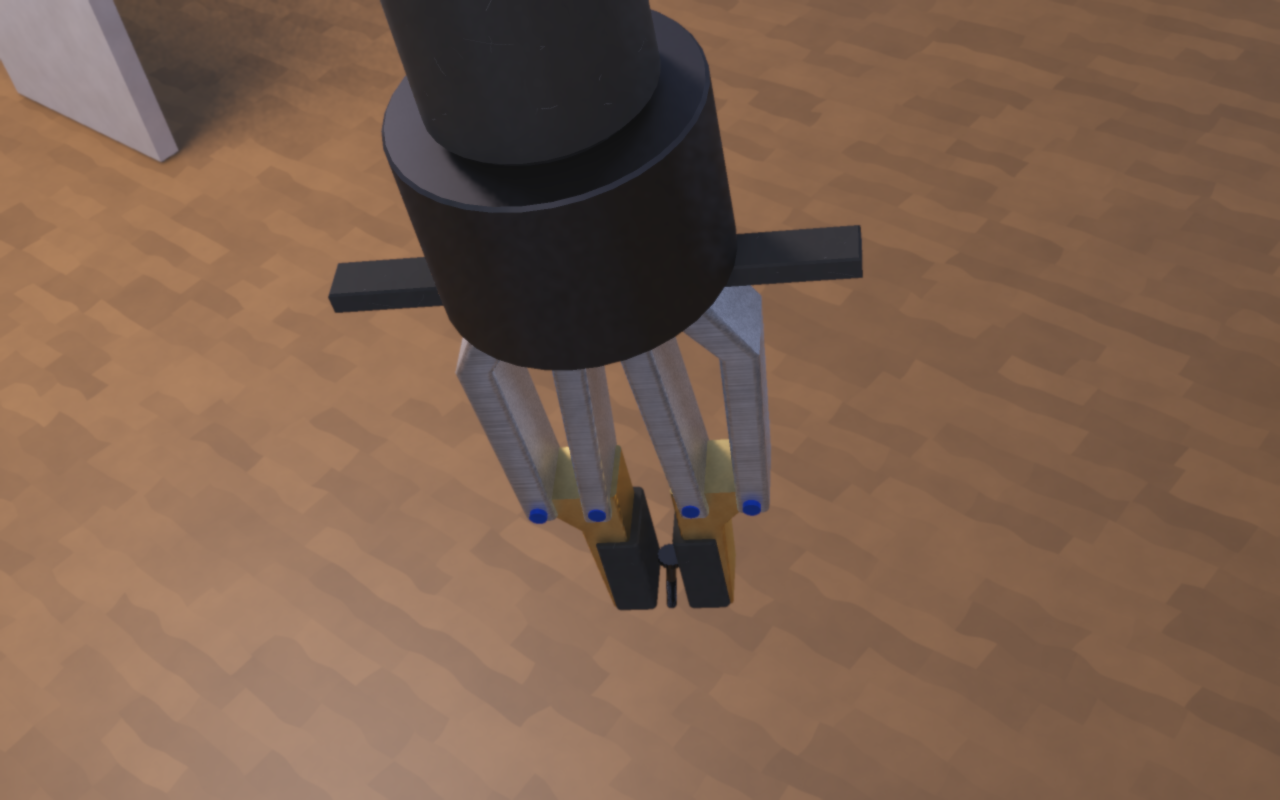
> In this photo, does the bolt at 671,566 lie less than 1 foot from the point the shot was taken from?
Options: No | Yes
No
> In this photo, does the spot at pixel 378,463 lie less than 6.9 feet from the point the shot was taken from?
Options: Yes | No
Yes
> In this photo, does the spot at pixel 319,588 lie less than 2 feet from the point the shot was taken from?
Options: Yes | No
No
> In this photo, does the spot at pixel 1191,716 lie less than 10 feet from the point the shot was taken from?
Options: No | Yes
Yes
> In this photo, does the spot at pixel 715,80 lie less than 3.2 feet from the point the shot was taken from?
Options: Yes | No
No
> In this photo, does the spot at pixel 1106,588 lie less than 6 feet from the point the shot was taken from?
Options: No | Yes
Yes
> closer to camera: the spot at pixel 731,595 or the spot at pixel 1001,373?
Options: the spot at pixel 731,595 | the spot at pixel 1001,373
the spot at pixel 731,595
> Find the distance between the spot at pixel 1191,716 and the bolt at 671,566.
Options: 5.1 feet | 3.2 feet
3.2 feet
